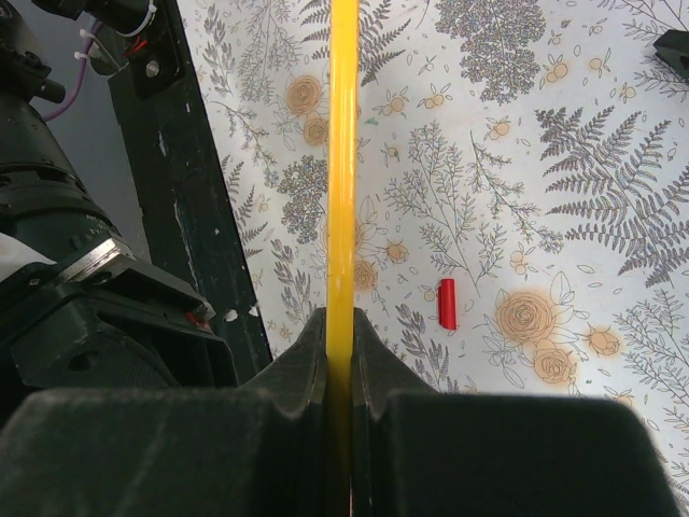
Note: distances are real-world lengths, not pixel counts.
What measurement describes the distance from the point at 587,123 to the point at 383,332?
232 mm

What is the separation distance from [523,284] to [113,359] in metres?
0.298

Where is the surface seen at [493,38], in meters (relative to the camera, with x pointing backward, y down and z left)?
(-0.348, -0.187, -0.124)

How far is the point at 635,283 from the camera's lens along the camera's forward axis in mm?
304

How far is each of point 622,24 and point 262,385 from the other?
1.248 feet

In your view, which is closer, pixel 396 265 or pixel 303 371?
pixel 303 371

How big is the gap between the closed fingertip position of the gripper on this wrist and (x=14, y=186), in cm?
12.6

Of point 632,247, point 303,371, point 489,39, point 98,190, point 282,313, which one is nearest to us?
point 303,371

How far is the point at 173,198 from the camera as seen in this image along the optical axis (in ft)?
1.560

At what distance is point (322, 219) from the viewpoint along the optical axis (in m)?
0.402

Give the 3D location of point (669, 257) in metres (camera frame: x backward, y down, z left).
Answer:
(-0.297, -0.004, -0.230)

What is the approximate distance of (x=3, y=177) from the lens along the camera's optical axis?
15.2cm

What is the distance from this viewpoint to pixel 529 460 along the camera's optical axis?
0.102 feet

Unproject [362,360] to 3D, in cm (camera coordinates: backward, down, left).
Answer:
(-9.6, 2.2, -0.4)

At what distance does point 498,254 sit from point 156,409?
13.30 inches

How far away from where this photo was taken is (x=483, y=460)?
0.102ft

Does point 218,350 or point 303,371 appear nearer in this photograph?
point 303,371

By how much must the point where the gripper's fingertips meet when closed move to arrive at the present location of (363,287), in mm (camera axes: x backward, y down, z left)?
(-235, 2, -18)

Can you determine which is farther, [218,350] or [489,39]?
[489,39]

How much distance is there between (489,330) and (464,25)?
25.8cm

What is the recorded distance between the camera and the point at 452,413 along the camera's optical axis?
0.034m

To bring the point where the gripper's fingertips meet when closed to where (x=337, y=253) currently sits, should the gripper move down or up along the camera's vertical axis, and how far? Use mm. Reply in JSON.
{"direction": "up", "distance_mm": 21}

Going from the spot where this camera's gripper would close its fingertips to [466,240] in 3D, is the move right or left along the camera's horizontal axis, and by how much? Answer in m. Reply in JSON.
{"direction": "right", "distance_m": 0.103}

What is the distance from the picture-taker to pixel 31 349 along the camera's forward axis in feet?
0.352

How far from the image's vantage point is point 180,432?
32 millimetres

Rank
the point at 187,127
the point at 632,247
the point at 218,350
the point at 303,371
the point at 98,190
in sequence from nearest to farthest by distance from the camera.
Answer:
1. the point at 303,371
2. the point at 218,350
3. the point at 632,247
4. the point at 187,127
5. the point at 98,190

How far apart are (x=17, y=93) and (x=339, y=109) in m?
0.179
